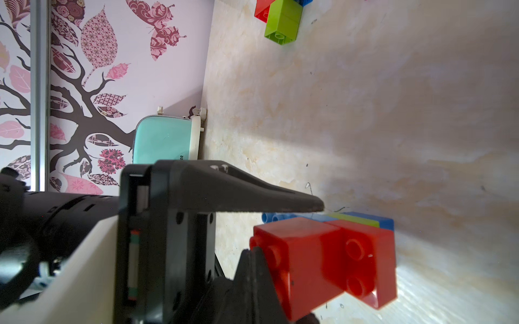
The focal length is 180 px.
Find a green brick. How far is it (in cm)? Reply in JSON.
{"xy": [285, 11], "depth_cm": 22.6}
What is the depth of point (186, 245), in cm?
9.9
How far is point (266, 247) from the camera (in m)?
0.091
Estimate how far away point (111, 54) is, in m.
0.584
